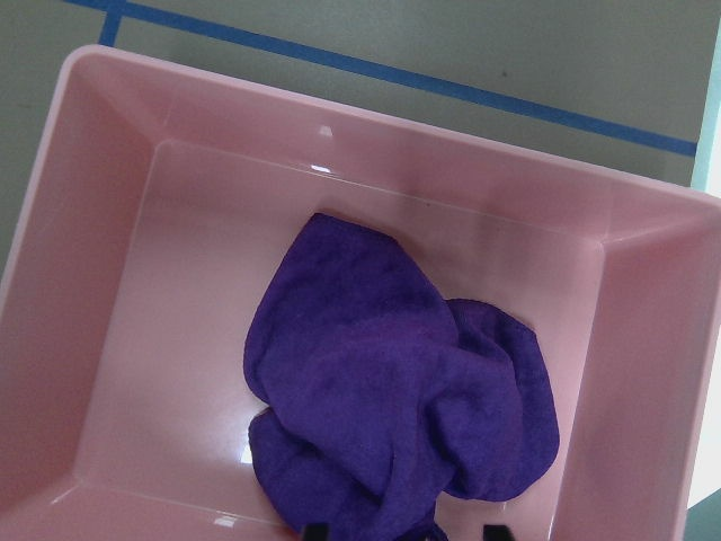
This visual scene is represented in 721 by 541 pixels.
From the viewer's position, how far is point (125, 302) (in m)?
0.325

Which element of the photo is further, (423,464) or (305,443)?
(305,443)

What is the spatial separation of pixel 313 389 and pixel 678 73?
0.326 meters

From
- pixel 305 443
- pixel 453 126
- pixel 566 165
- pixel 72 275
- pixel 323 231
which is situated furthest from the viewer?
pixel 453 126

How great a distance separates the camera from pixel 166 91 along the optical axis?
26.1 cm

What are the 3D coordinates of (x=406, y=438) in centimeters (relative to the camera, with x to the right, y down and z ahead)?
(2.3, 8.9, 27.4)

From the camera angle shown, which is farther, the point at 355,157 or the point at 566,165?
the point at 355,157

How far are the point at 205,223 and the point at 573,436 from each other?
0.274 metres

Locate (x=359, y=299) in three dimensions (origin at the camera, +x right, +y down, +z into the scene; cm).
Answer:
(-0.1, 1.9, 32.4)

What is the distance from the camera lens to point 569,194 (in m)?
0.278

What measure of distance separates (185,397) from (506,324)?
20.7cm

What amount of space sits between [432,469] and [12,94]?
348 millimetres

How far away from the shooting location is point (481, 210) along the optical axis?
33.9cm

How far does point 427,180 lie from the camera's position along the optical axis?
0.312 meters

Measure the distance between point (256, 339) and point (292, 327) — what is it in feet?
0.076

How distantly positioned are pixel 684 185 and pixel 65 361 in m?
0.403

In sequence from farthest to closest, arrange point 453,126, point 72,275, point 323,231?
point 453,126 > point 323,231 > point 72,275

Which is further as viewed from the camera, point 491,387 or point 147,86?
point 491,387

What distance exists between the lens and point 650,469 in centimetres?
26.7

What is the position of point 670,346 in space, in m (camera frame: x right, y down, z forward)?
(0.162, 0.041, 0.272)

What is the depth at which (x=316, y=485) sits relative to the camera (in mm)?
296

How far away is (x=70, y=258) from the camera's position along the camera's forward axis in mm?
265

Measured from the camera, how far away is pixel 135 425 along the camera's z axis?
321 millimetres
